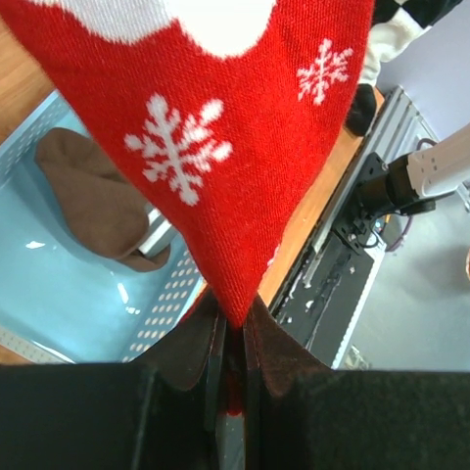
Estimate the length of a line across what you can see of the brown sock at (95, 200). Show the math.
Real span ≈ 16.7 cm
Edges: (41, 139), (155, 269)
Apparent span = sqrt((155 - 41)^2 + (269 - 139)^2) = 173 px
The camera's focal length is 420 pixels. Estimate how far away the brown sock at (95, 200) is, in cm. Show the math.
Depth = focal length * real span / apparent span = 420 * 16.7 / 173 = 40.5 cm
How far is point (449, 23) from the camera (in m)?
0.75
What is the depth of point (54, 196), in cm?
39.6
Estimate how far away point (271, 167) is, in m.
0.09
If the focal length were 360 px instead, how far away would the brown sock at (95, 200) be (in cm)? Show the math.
Depth = focal length * real span / apparent span = 360 * 16.7 / 173 = 34.8 cm
